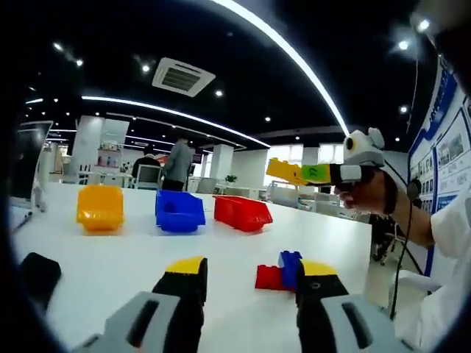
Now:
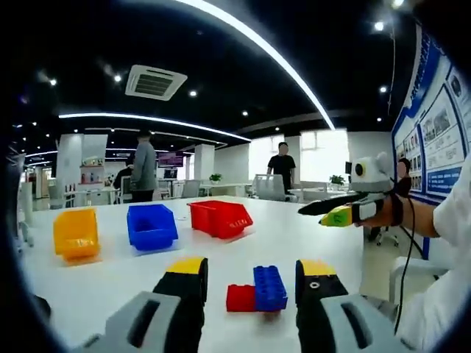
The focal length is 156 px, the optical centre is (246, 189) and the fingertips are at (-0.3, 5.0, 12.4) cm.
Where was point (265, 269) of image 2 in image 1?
[290, 254]
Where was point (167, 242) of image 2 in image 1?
[193, 226]
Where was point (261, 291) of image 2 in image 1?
[288, 272]
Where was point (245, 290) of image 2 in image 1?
[272, 271]
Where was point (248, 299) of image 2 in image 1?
[274, 279]
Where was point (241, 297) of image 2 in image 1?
[269, 276]
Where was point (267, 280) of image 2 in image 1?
[292, 263]
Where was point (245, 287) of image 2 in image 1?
[272, 268]
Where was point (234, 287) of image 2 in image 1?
[263, 267]
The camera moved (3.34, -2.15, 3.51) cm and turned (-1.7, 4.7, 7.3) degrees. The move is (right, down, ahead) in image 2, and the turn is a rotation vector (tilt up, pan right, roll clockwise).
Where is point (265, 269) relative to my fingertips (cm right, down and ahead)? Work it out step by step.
Same point in image 1: (290, 254)
Lens distortion: too large to triangulate
Depth by eye ~ 17.8 cm
Right of the camera ~ 2.4 cm
Down from the camera ~ 10.1 cm
Offset = (right, down, depth) - fingertips = (2.4, 10.1, 17.8) - (-0.3, 5.0, 12.4) = (2.7, 5.1, 5.4) cm
Between the fingers? no
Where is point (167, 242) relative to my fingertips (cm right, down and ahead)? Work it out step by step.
Same point in image 1: (193, 226)
Lens distortion: too large to triangulate
Depth by eye ~ 30.1 cm
Right of the camera ~ -17.6 cm
Down from the camera ~ 11.7 cm
Offset = (right, down, depth) - fingertips = (-17.6, 11.7, 30.1) - (-0.3, 5.0, 12.4) = (-17.3, 6.7, 17.7) cm
Between the fingers? no
